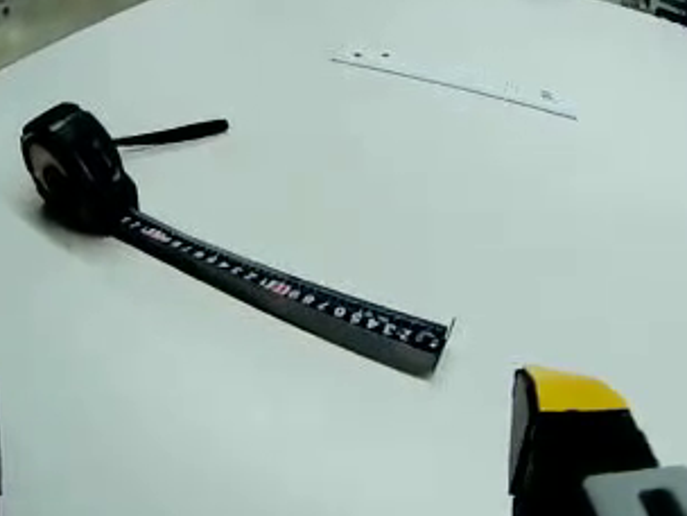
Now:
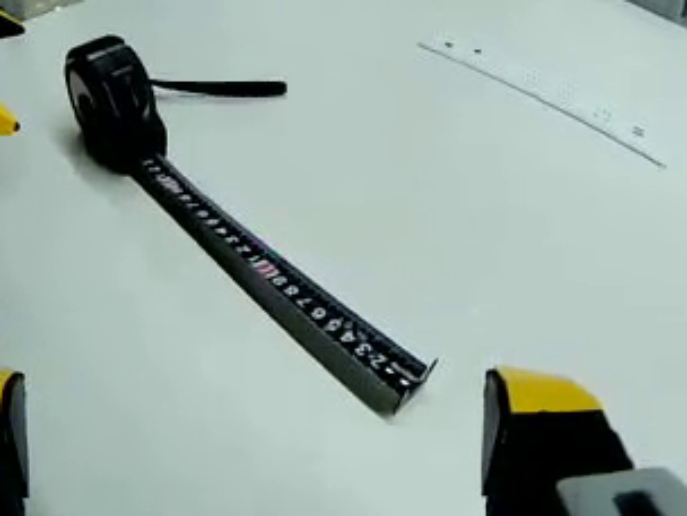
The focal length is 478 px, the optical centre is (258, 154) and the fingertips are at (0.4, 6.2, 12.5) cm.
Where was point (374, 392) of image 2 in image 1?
[408, 360]
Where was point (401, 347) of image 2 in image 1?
[420, 318]
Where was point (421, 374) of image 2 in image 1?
[443, 334]
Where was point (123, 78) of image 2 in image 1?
[90, 142]
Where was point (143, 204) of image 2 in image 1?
[131, 258]
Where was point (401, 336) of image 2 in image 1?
[414, 312]
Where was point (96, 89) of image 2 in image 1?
[65, 158]
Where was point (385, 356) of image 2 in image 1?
[409, 329]
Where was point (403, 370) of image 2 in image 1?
[430, 334]
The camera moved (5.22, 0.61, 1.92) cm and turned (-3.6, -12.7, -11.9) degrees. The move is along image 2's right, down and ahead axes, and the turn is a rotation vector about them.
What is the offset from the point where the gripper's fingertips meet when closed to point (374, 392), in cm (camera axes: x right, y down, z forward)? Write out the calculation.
Same point in image 1: (408, 360)
Lens distortion: large, but it has little effect on this depth
Without the rotation = (408, 360) rotated by (3.6, 12.7, 11.9) degrees = (480, 381)
Parallax in x = 480 - 374 = 106 px
Pixels from centre = 480 - 258 = 222 px
Depth = (focal length * move right - pixels from centre * move ahead) / parallax = (478 * 5.22 - 222 * 1.92) / 106 = (2495.16 - 426.24) / 106 = 2068.92 / 106 = 19.5 cm
Right of the camera ~ 5.3 cm
Down from the camera ~ 10.9 cm
Offset = (right, down, depth) - fingertips = (5.3, 10.9, 19.5) - (0.4, 6.2, 12.5) = (4.9, 4.7, 7.0) cm
Between the fingers? no
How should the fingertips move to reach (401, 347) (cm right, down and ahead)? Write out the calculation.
Same point in image 1: (420, 318)
Lens distortion: large, but it has little effect on this depth
Without the rotation = (420, 318) rotated by (3.6, 12.7, 11.9) degrees = (505, 343)
Parallax in x = 505 - 401 = 104 px
Pixels from centre = 505 - 258 = 247 px
Depth = (focal length * move right - pixels from centre * move ahead) / parallax = (478 * 5.22 - 247 * 1.92) / 104 = (2495.16 - 474.24) / 104 = 2020.92 / 104 = 19.4 cm
Right of the camera ~ 6.4 cm
Down from the camera ~ 8.6 cm
Offset = (right, down, depth) - fingertips = (6.4, 8.6, 19.4) - (0.4, 6.2, 12.5) = (6.0, 2.4, 6.9) cm
Between the fingers? no
